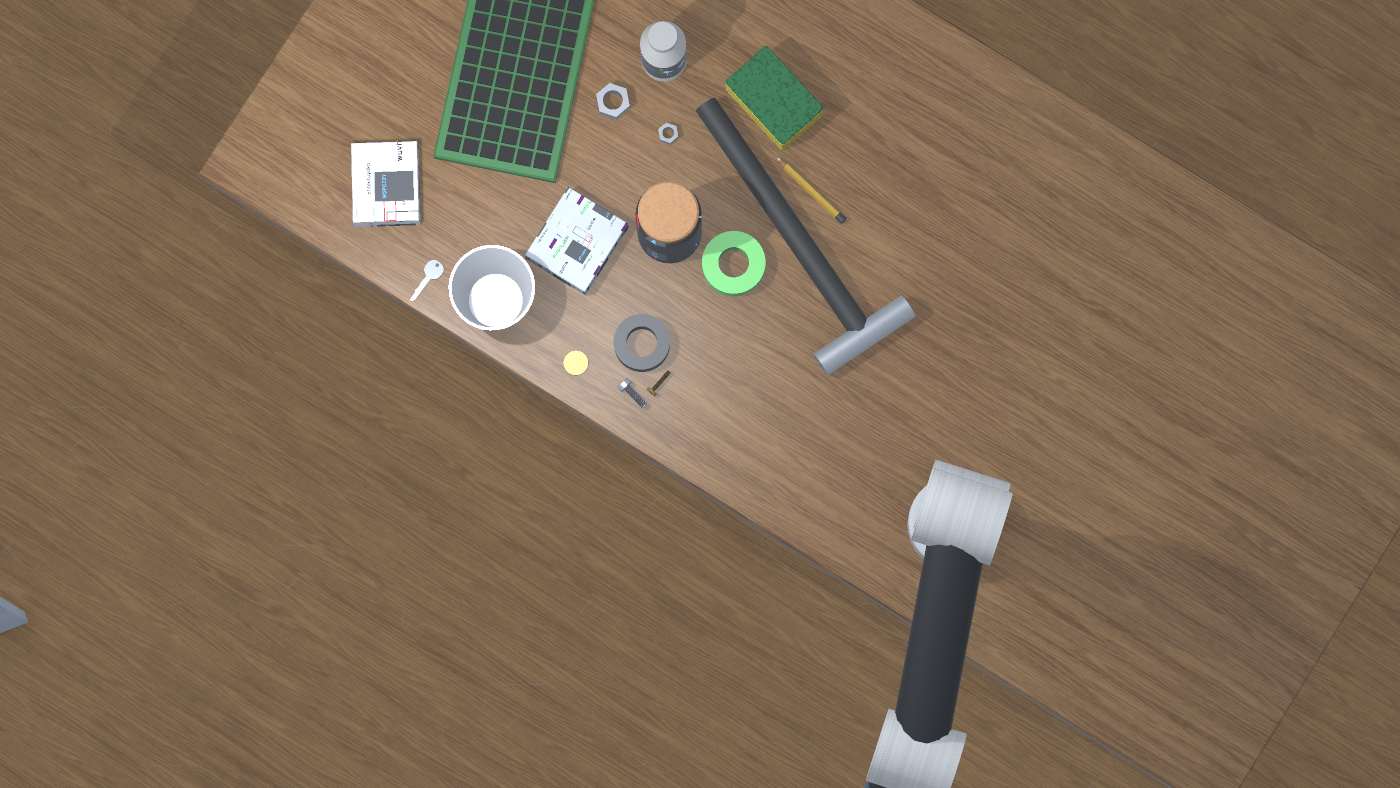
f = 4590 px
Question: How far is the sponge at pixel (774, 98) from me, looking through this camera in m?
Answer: 4.77 metres

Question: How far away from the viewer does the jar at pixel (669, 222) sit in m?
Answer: 4.66 metres

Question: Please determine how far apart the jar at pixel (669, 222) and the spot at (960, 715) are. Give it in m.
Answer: 1.15 metres

